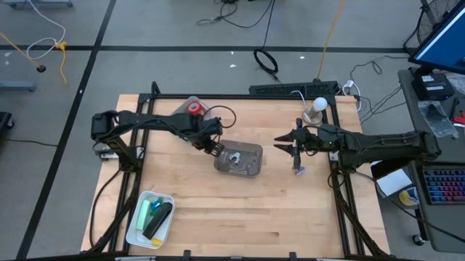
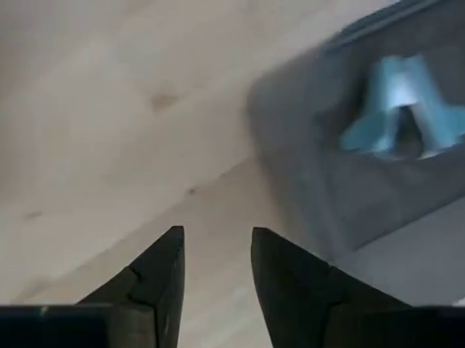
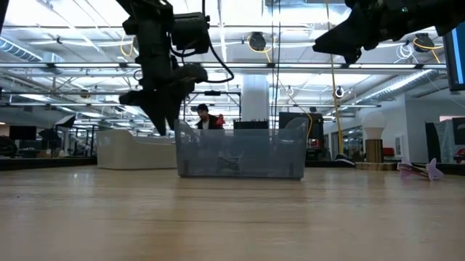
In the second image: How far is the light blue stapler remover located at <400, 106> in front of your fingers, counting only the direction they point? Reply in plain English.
Something like 3 inches.

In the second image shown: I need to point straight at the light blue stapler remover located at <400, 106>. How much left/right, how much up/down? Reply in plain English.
That's 4 inches right and 1 inch up.

